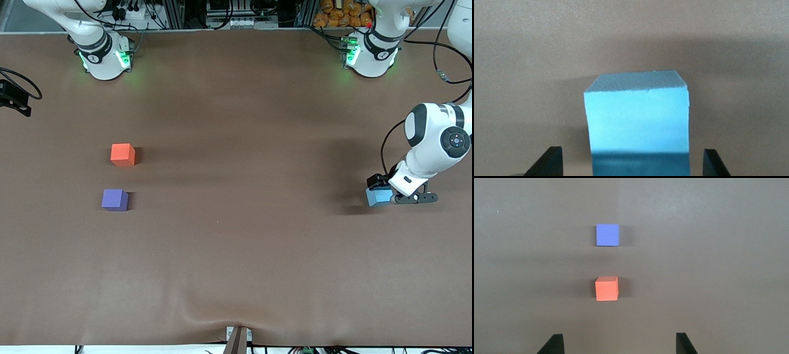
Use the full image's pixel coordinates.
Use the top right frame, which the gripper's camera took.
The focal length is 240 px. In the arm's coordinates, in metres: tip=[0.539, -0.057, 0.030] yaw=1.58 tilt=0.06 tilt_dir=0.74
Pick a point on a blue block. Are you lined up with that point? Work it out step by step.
Blue block: pixel (637, 129)
Going straight down, the gripper lands at: (633, 162)
Offset right in the picture ≈ 0.003 m
Offset up in the picture ≈ 0.036 m
Picture right, in the arm's axes = (cos(yaw), sin(yaw)) = (cos(1.58), sin(1.58)) = (-0.009, 1.000)
Picture up, in the arm's axes = (-sin(yaw), cos(yaw)) = (-1.000, -0.009)
Move = offset right * picture right + offset up * picture up = 0.003 * (-0.009, 1.000) + 0.036 * (-1.000, -0.009) = (-0.036, 0.003) m
New position = tip + move = (0.539, -0.057) + (-0.036, 0.003) = (0.503, -0.054) m
Distance to move = sqrt((-0.036)^2 + 0.003^2) = 0.036 m
Lined up (within 0.02 m)? 0.036 >= 0.02, so no
